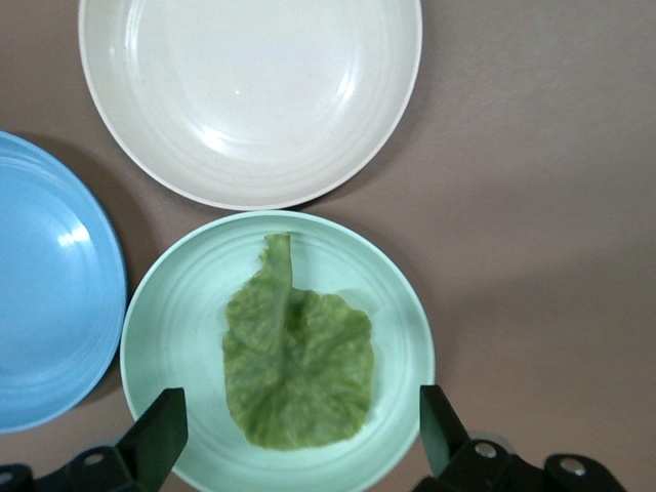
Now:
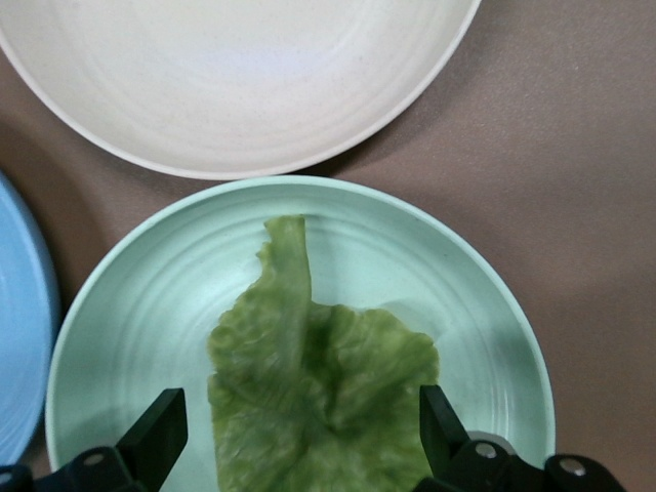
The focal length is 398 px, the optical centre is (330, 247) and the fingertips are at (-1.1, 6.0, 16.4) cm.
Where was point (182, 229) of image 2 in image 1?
[210, 238]
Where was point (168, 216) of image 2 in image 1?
[201, 232]
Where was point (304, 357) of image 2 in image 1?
[286, 322]
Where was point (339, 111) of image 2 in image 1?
[316, 167]
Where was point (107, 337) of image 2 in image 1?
[157, 305]
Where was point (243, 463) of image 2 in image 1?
[243, 388]
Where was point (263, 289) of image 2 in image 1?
[262, 278]
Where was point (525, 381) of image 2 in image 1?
[421, 343]
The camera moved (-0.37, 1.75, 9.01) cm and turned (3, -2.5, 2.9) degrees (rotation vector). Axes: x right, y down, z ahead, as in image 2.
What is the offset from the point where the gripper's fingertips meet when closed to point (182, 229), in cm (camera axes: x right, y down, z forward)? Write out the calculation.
In image 1: (210, 238)
Lens distortion: small
With the camera's turn undone = (210, 238) rotated by (-3, 2.5, -2.9) degrees = (229, 264)
Disparity in x = 229 - 182 = 47 px
Pixels from centre = 229 - 330 = -101 px
Depth = (focal length * move right - pixels from centre * move ahead) / disparity = (398 * (-0.37) - (-101) * 9.01) / 47 = (-147.26 - (-910.01)) / 47 = 762.75 / 47 = 16.2 cm
Right of the camera = (x - centre x) * depth / focal length = (182 - 330) * 16.2 / 398 = -6.0 cm
Down from the camera = (y - centre y) * depth / focal length = (229 - 247) * 16.2 / 398 = -0.7 cm
Offset = (right, down, depth) - fingertips = (-6.0, -0.7, 16.2) - (-1.1, 6.0, 16.4) = (-4.9, -6.7, -0.2) cm
Would closing now pinch that exact spot? no
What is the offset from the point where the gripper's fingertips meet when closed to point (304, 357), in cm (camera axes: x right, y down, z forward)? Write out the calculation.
In image 1: (286, 322)
Lens distortion: small
With the camera's turn undone = (286, 322) rotated by (-3, 2.5, -2.9) degrees = (308, 345)
Disparity in y = 345 - 357 = -12 px
Pixels from centre = 345 - 247 = 98 px
Depth = (focal length * move down - pixels from centre * move ahead) / disparity = (398 * 1.75 - 98 * 9.01) / (-12) = (696.5 - 882.98) / (-12) = -186.48 / (-12) = 15.5 cm
Right of the camera = (x - centre x) * depth / focal length = (304 - 330) * 15.5 / 398 = -1.0 cm
Down from the camera = (y - centre y) * depth / focal length = (357 - 247) * 15.5 / 398 = 4.3 cm
Offset = (right, down, depth) - fingertips = (-1.0, 4.3, 15.5) - (-1.1, 6.0, 16.4) = (0.1, -1.7, -0.9) cm
Would closing now pinch that exact spot? maybe
